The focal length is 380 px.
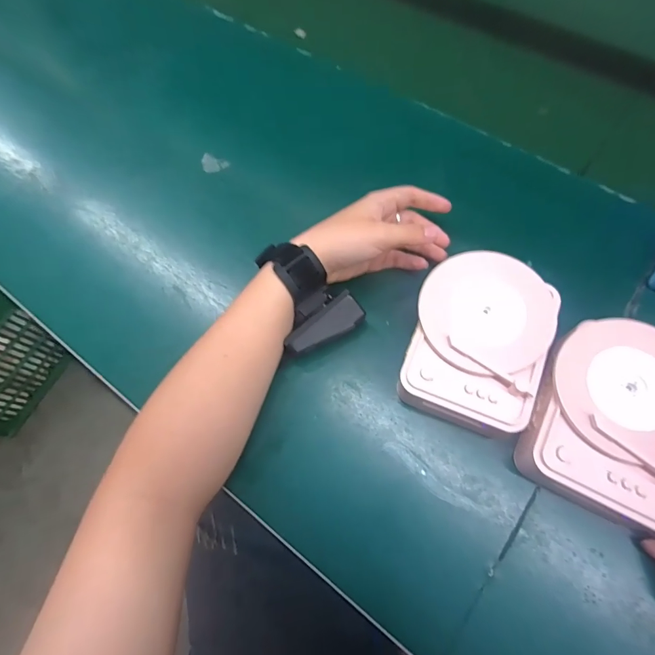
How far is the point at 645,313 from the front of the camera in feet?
1.058

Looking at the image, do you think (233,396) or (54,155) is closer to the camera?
(233,396)

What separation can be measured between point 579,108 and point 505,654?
53.0cm

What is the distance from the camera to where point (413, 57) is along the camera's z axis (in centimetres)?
53.2

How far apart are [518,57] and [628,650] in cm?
59.6

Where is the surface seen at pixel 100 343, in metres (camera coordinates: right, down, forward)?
(-0.747, 0.054, 1.328)

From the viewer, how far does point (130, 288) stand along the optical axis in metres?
1.360

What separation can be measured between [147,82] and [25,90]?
0.280 m

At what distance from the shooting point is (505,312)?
291 millimetres

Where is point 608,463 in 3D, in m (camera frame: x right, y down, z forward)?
(0.189, 0.092, 0.246)

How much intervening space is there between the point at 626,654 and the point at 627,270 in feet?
0.984

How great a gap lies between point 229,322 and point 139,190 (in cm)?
127.9

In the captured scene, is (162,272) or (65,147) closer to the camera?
(65,147)

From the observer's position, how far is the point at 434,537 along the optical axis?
0.289 meters

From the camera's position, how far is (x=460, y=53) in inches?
19.79

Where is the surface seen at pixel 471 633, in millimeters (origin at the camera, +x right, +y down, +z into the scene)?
(100, 212, 257)

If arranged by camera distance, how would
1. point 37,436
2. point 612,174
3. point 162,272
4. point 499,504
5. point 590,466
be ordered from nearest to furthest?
point 590,466 → point 499,504 → point 612,174 → point 37,436 → point 162,272

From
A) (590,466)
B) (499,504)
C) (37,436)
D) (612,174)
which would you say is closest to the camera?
(590,466)

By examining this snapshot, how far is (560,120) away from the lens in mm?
429

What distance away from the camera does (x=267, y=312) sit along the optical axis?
11.77 inches

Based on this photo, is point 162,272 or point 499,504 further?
point 162,272

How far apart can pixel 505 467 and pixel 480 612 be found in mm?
100

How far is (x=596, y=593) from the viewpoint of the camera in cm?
25.8
